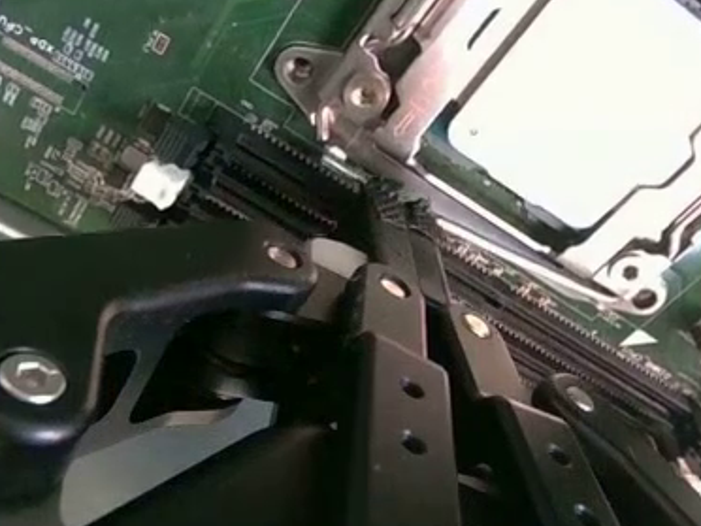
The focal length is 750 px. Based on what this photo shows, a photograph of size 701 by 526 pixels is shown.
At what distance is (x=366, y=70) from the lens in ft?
0.458

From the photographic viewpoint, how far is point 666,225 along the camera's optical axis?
0.157 meters

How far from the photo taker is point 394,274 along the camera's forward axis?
0.404ft

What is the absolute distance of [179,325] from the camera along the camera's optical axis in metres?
0.096

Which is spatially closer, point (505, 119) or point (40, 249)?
point (40, 249)

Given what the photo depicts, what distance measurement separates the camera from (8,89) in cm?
15.0

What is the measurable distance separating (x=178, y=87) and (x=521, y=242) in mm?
78

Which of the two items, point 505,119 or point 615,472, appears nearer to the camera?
point 615,472

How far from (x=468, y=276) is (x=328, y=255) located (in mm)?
51

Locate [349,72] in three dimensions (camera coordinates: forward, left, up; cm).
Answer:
(14.1, 0.0, 3.6)

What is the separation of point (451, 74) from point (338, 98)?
0.072 feet

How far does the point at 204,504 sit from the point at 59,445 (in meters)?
0.014

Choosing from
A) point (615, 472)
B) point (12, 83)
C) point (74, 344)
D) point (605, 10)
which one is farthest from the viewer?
point (12, 83)

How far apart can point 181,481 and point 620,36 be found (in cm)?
10.6

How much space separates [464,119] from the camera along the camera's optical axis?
142mm

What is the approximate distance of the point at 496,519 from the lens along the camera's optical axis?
8.7 centimetres

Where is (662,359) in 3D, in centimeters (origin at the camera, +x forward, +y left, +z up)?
(18.4, -7.6, -2.4)

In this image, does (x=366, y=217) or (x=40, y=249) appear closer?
(x=40, y=249)

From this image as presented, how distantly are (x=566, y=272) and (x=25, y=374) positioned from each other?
0.415 ft

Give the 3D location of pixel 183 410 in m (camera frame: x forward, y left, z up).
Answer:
(0.104, 0.023, -0.021)

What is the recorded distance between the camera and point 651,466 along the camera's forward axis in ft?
0.354

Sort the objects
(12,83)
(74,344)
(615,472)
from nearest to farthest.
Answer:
(74,344)
(615,472)
(12,83)

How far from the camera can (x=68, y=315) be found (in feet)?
0.260
